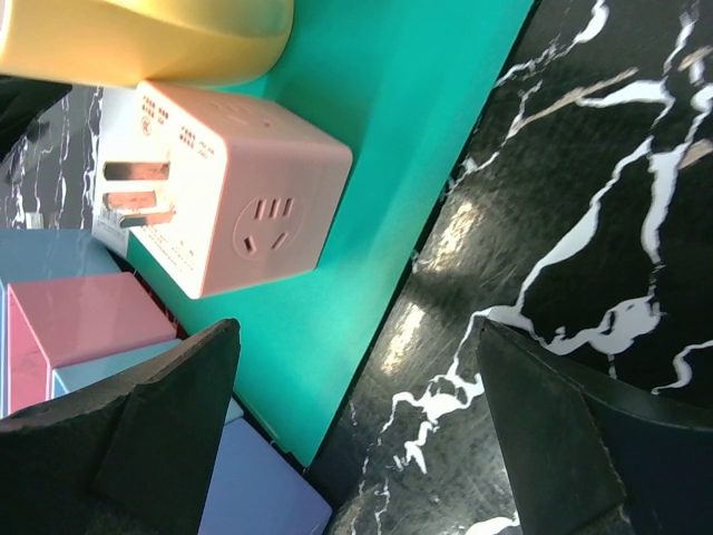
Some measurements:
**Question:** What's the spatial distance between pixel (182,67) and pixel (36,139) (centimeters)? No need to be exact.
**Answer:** 35 cm

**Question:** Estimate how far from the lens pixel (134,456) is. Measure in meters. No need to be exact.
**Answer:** 0.08 m

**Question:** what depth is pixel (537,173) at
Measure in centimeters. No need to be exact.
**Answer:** 14 cm

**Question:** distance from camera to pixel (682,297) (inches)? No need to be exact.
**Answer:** 5 in

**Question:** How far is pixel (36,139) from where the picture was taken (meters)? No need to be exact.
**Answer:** 0.41 m

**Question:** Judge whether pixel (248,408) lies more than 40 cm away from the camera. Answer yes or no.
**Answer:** No

